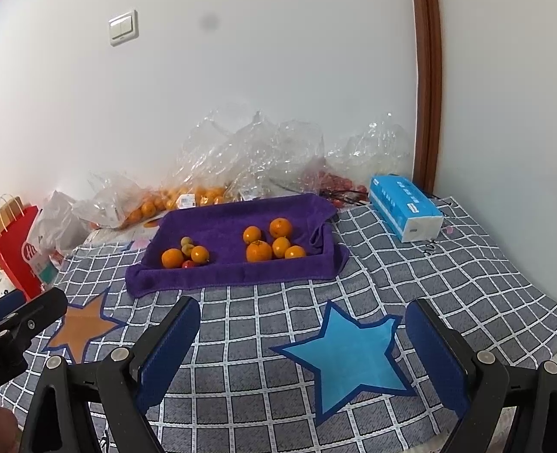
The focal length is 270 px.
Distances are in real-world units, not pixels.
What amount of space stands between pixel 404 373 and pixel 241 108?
64.0 centimetres

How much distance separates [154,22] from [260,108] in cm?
38.7

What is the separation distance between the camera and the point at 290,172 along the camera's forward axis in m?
0.557

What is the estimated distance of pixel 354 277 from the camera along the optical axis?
378 millimetres

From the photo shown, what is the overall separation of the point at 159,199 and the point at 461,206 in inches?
30.96

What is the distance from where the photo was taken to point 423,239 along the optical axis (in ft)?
1.415

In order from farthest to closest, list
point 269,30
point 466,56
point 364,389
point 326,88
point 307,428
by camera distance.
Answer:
point 326,88, point 269,30, point 466,56, point 364,389, point 307,428

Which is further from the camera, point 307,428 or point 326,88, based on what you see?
point 326,88

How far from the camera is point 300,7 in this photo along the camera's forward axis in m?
0.482

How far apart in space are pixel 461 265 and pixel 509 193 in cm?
20.8

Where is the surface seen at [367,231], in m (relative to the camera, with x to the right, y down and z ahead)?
(0.164, 0.008, 0.472)

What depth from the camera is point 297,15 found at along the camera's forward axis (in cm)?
49.4

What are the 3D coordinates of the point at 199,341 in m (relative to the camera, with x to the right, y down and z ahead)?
(-0.107, 0.152, 0.320)

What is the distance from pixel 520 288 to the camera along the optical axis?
300 mm

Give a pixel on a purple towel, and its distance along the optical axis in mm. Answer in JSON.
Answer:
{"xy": [229, 274], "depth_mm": 397}

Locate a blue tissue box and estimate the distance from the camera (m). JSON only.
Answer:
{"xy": [406, 209], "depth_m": 0.419}

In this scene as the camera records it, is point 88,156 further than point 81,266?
Yes

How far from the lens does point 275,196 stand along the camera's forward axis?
59.4 cm

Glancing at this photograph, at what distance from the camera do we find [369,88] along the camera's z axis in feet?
1.949
